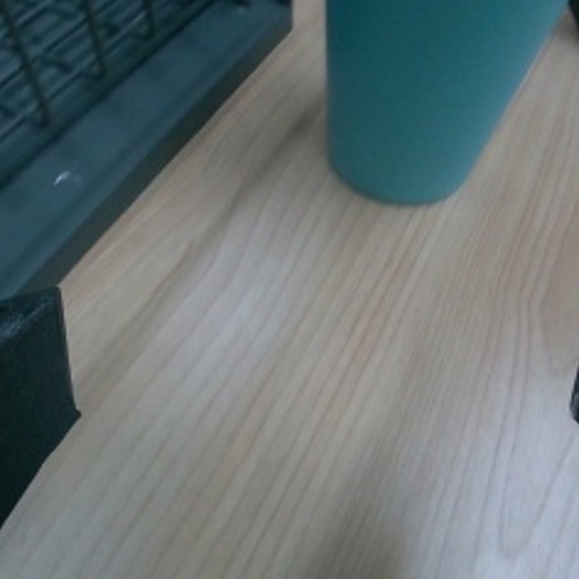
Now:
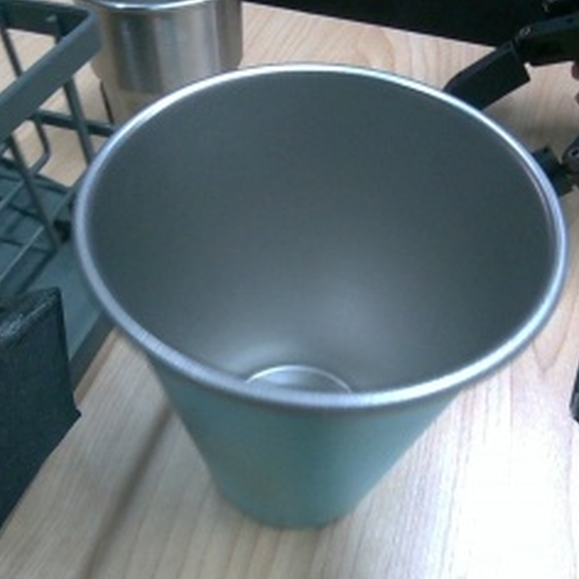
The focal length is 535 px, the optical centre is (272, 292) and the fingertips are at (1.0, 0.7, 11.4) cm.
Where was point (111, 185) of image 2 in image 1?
out of view
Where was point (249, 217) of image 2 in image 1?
out of view
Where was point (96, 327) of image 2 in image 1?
[267, 35]
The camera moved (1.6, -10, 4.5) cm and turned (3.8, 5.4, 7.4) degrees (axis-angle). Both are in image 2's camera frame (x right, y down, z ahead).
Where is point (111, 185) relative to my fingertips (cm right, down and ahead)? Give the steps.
In image 1: out of view, so can't triangulate
Estimated depth: about 10.7 cm
Right of the camera = (x - centre x) * depth / focal length = (111 - 272) * 10.7 / 535 = -3.2 cm
Down from the camera = (y - centre y) * depth / focal length = (185 - 292) * 10.7 / 535 = -2.1 cm
Offset = (right, down, depth) - fingertips = (-3.2, -2.1, 10.7) - (1.0, 0.7, 11.4) = (-4.2, -2.8, -0.7) cm
Is that point where the fingertips would close? no
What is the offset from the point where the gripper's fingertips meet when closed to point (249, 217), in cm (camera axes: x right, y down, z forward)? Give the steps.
In image 1: out of view, so can't triangulate
Estimated depth: about 14.5 cm
Right of the camera = (x - centre x) * depth / focal length = (249 - 272) * 14.5 / 535 = -0.6 cm
Down from the camera = (y - centre y) * depth / focal length = (217 - 292) * 14.5 / 535 = -2.0 cm
Offset = (right, down, depth) - fingertips = (-0.6, -2.0, 14.5) - (1.0, 0.7, 11.4) = (-1.6, -2.7, 3.1) cm
Is that point where the fingertips would close? no
